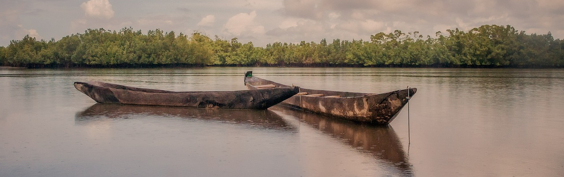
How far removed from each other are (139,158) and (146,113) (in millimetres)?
5838

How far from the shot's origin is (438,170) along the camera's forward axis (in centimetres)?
647

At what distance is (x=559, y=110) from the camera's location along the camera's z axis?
1350cm

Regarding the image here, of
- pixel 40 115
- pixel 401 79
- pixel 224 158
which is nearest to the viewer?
pixel 224 158

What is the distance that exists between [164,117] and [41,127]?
2636mm

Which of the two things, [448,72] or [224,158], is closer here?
[224,158]

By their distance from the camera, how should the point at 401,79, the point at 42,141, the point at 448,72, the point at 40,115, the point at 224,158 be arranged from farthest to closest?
the point at 448,72, the point at 401,79, the point at 40,115, the point at 42,141, the point at 224,158

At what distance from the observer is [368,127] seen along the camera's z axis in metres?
10.2

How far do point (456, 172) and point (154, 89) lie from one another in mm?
10986

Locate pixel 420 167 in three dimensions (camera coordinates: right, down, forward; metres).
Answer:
(1.80, 1.03, 6.66)

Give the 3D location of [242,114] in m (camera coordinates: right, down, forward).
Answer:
(-0.99, 0.64, 12.76)

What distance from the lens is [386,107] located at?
9.95m

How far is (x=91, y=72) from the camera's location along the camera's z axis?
2114 inches

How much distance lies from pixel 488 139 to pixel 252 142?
4038mm

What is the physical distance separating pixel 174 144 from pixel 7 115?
21.1ft

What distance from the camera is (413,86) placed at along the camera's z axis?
2541cm

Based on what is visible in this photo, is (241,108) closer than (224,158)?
No

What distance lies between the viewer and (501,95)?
19.0 metres

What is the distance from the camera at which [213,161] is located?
6996mm

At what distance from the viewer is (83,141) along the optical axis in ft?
28.1

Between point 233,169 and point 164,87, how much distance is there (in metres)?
18.9

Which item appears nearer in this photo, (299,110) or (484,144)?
(484,144)

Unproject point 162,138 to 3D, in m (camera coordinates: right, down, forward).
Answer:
(-2.08, 0.87, 8.93)
